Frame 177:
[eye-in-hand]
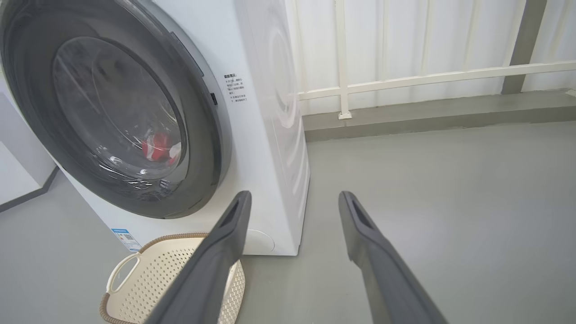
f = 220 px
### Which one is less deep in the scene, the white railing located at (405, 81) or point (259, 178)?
point (259, 178)

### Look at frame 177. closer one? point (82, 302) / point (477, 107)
point (82, 302)

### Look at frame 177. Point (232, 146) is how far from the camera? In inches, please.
16.4 inches

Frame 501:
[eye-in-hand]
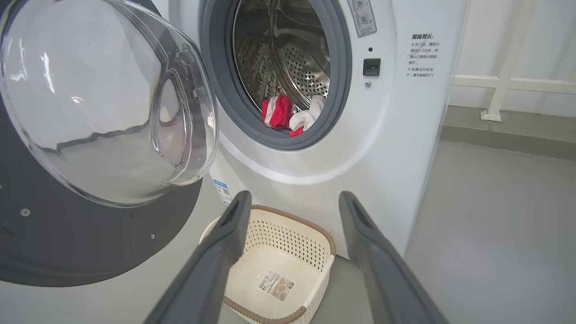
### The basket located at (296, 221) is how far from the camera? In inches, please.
20.4 inches

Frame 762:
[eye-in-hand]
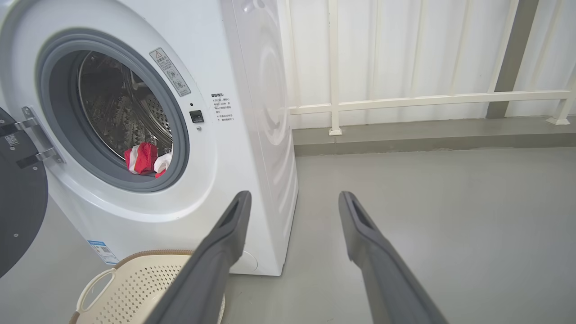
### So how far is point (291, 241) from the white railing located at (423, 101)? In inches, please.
38.6 inches

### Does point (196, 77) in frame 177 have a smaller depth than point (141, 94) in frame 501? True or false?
false

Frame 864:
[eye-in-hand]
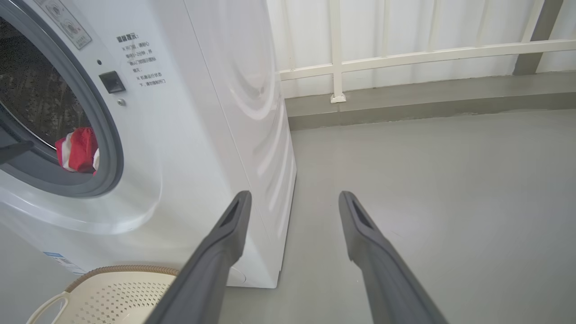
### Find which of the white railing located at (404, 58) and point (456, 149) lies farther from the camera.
the white railing located at (404, 58)

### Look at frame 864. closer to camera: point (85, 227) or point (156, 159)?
point (156, 159)

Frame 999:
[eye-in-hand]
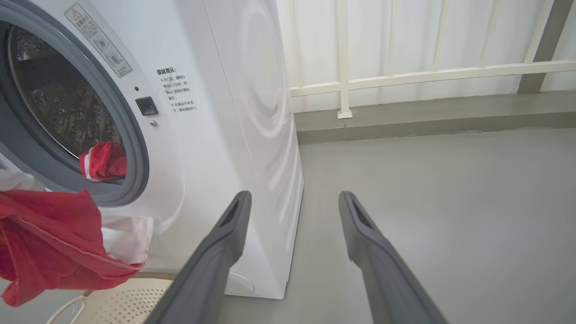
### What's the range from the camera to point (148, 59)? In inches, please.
8.2 inches

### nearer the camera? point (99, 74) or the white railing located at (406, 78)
point (99, 74)

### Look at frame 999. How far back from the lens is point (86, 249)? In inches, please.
10.2 inches

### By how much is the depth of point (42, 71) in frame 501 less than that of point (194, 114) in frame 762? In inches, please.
8.1 inches

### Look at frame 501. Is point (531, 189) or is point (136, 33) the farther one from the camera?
point (531, 189)

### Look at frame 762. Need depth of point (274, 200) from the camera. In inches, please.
20.6 inches

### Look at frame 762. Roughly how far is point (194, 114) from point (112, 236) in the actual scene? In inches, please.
17.9 inches

